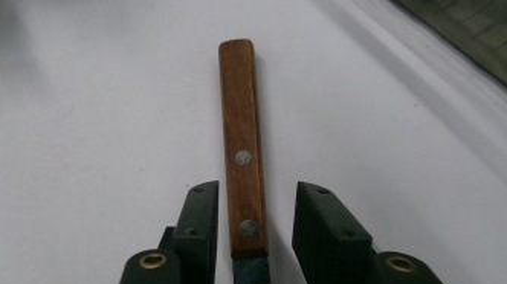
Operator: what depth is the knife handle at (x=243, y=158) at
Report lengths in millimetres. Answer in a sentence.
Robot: The depth of the knife handle at (x=243, y=158) is 128 mm.
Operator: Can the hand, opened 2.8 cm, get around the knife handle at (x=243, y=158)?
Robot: Yes
